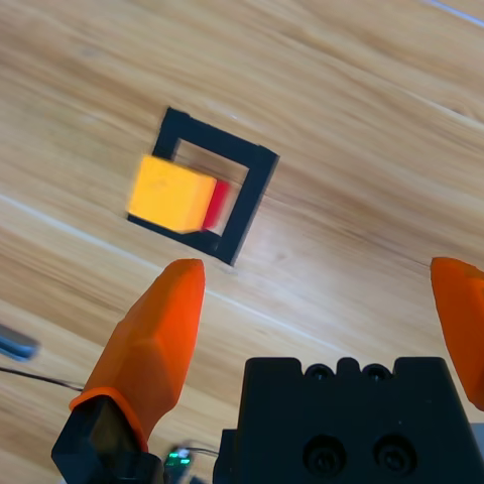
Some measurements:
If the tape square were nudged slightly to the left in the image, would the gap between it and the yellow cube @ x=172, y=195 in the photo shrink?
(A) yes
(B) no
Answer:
A
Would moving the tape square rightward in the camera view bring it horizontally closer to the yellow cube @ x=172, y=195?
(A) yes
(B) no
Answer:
B
